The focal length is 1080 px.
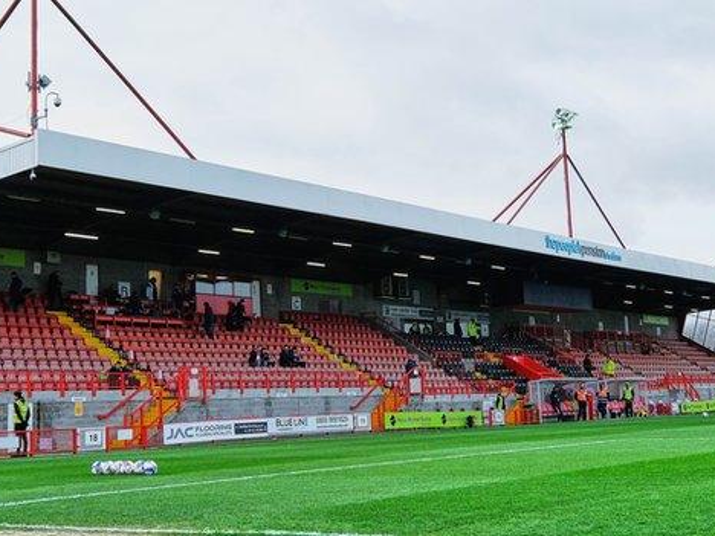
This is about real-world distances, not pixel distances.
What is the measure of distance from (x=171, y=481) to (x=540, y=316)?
45.3m

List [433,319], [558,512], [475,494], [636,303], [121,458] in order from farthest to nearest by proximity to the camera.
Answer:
1. [636,303]
2. [433,319]
3. [121,458]
4. [475,494]
5. [558,512]

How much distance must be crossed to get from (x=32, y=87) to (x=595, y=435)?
1612 cm

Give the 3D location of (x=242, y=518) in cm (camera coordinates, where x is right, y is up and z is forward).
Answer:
(-92, -200, 857)

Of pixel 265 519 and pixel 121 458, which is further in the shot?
pixel 121 458

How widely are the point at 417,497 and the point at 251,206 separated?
914 inches

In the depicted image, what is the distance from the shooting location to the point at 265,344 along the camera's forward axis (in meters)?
38.6

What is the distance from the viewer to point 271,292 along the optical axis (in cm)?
4296

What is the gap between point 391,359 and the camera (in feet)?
139

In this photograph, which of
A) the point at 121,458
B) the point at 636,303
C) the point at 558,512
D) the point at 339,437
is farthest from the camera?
the point at 636,303

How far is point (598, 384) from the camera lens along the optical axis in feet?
140

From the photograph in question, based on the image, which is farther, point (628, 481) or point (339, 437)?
point (339, 437)

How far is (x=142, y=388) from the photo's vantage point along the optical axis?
29.2m

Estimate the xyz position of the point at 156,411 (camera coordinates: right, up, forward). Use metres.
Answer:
(-5.33, -3.81, 28.44)

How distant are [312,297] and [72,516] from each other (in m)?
36.0

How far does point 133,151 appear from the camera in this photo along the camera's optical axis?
1088 inches

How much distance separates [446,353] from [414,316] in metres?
3.54

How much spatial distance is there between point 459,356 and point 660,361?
61.7 feet

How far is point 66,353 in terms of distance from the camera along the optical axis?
99.8 feet

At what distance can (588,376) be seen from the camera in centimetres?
4911

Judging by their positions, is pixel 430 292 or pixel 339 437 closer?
pixel 339 437

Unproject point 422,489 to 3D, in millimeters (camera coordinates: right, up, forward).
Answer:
(636, -2173, 10573)

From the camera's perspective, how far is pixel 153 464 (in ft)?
48.4
